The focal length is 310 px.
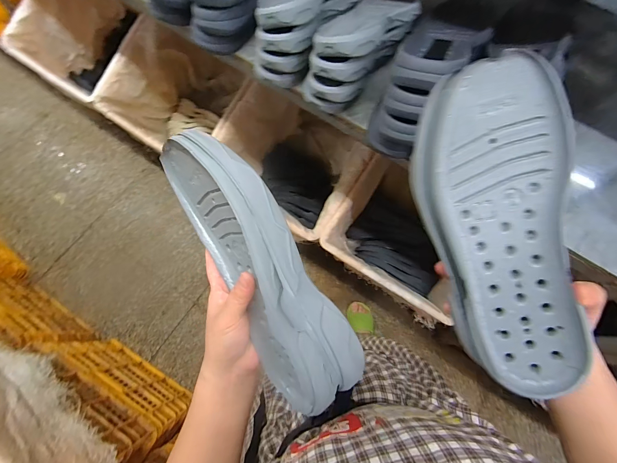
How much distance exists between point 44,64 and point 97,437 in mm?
1488

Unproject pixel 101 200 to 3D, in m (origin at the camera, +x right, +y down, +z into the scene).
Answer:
(-0.990, -0.147, 1.489)

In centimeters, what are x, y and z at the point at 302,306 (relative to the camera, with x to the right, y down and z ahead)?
(-0.5, 6.3, 26.1)

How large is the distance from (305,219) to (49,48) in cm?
127.7

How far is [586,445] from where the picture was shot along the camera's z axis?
0.311m

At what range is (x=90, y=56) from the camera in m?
1.450

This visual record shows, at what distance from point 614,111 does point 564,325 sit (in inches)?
25.88

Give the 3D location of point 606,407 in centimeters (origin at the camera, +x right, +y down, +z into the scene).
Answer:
(28.9, 17.1, 30.2)

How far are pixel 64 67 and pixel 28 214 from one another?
66.9cm

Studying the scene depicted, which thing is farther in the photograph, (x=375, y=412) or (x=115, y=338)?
(x=115, y=338)

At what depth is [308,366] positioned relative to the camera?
25.7cm

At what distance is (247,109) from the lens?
1038 mm

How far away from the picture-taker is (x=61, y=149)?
62.57 inches

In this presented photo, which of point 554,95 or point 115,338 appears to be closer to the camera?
point 554,95

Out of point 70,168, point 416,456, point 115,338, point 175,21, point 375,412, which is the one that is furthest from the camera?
point 70,168

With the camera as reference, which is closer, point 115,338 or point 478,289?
point 478,289

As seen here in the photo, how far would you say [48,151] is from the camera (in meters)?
1.581

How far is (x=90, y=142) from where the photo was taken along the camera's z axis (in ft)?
5.279

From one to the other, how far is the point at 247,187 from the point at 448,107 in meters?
0.188

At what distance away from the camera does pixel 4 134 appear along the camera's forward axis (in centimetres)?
157.2

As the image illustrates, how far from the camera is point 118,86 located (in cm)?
111.5

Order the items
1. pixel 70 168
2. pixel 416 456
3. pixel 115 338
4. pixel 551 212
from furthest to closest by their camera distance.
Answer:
pixel 70 168
pixel 115 338
pixel 551 212
pixel 416 456

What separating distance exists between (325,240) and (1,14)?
1523 millimetres
